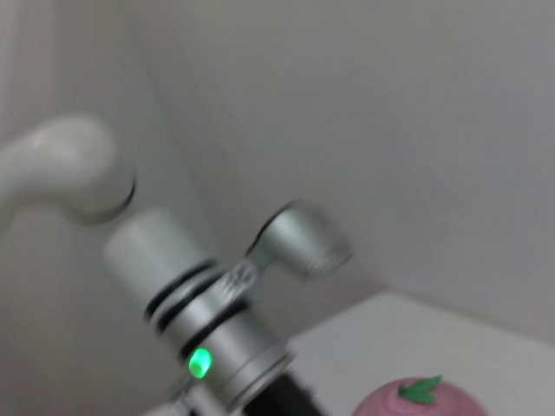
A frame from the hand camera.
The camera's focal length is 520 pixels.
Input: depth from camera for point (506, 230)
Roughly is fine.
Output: 54 cm.
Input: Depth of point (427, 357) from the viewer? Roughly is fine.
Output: 65 cm.
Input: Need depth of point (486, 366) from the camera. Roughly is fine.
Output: 60 cm.
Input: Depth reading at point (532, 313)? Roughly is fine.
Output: 57 cm.
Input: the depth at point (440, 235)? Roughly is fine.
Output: 63 cm.
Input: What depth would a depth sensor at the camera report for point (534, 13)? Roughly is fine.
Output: 42 cm.
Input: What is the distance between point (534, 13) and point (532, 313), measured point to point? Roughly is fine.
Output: 31 cm.
